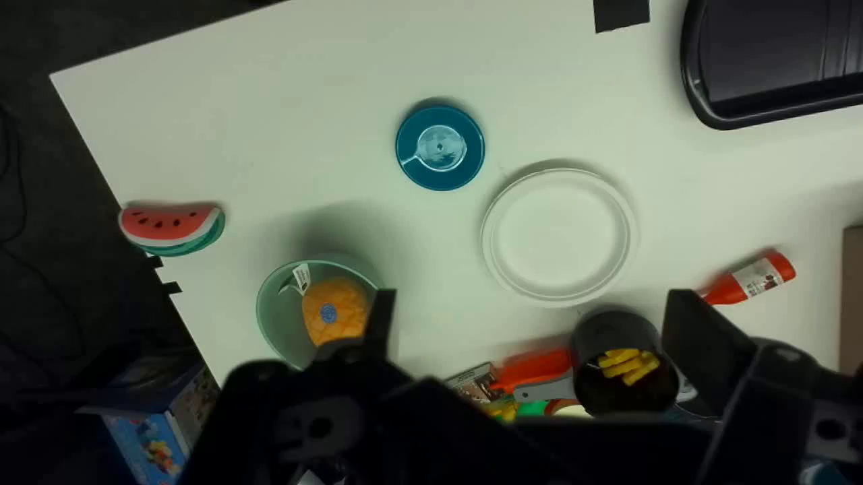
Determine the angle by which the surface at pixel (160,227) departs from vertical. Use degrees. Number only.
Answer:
35
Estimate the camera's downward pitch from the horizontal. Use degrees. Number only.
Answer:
63
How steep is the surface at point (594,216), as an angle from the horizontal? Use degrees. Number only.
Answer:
2
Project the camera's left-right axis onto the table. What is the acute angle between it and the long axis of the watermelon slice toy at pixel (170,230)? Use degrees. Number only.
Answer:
2
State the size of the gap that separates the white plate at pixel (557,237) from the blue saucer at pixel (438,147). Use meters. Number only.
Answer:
0.04
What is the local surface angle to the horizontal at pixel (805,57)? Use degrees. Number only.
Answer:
2
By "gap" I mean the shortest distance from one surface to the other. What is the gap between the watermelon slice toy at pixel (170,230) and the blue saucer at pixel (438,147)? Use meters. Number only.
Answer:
0.23
